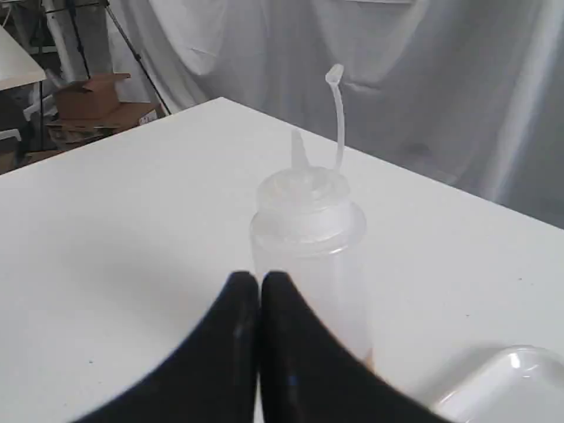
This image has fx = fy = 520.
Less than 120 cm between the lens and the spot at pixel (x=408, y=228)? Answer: Yes.
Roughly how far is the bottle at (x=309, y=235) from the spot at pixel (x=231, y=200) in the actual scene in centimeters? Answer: 35 cm
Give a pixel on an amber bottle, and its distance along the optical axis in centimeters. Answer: I don't see an amber bottle.
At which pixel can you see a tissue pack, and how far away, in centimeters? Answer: There isn't a tissue pack in this view.
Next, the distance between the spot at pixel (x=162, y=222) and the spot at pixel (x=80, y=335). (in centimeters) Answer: 18 cm or so.
